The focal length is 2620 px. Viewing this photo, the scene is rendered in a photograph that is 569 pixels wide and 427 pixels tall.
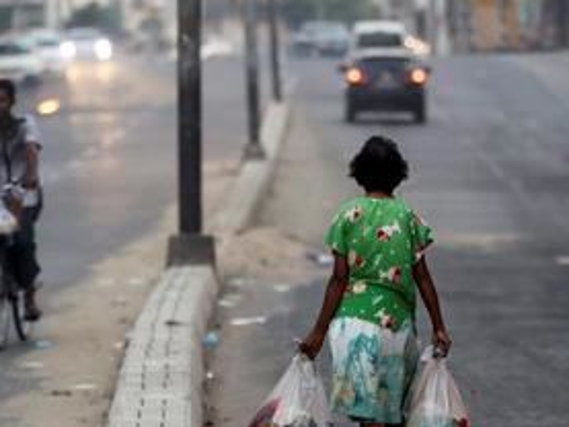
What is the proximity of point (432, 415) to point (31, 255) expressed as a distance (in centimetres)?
814

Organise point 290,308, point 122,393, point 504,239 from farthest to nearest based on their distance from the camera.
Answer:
point 504,239
point 290,308
point 122,393

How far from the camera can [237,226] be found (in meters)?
31.1

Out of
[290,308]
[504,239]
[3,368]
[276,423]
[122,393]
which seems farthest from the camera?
[504,239]

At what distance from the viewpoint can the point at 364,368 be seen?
11.3 metres

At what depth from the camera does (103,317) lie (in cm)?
2129

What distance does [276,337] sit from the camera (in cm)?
1957

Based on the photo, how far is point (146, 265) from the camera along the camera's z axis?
27.0 metres

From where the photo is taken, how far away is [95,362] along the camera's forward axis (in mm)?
17713

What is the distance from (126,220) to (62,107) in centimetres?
3571

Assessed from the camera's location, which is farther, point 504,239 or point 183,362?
point 504,239

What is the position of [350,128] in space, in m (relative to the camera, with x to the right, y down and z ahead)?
(1.48, -1.91, 58.84)

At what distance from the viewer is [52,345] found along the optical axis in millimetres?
18872

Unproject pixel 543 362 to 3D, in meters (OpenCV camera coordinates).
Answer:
(1.74, 1.00, 17.61)

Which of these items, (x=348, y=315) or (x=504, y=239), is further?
(x=504, y=239)

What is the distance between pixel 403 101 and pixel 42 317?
3952cm

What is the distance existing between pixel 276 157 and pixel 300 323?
26.6 m

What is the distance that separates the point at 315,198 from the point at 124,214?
4631mm

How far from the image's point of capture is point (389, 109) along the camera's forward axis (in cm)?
6048

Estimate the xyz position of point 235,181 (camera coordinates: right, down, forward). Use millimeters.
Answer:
(-755, -488, 40259)

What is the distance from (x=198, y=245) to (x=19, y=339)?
5982 mm

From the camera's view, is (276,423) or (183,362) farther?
(183,362)

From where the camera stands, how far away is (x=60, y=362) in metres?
17.8
